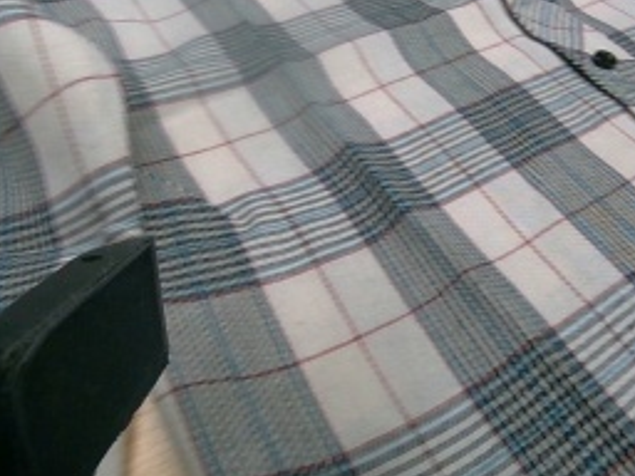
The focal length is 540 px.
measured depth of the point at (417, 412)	14.5 centimetres
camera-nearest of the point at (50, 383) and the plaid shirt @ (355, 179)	the point at (50, 383)
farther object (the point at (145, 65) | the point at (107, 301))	the point at (145, 65)
